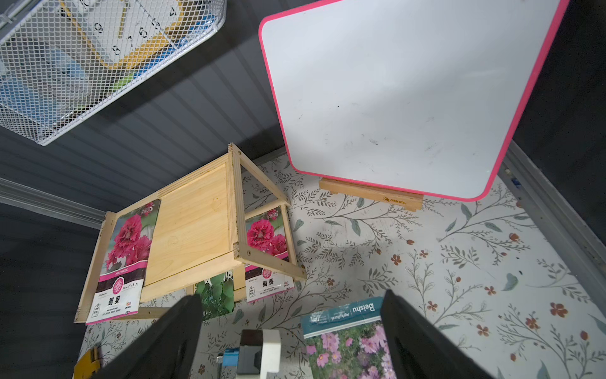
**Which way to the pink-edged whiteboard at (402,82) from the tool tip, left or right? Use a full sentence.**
To line up with the pink-edged whiteboard, the gripper must shift right.

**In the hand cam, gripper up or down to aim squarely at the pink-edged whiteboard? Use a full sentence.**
To line up on the pink-edged whiteboard, the camera view shows the gripper should go up.

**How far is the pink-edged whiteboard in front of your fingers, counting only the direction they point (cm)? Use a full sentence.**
The approach depth from the fingertips to the pink-edged whiteboard is about 26.2 centimeters.

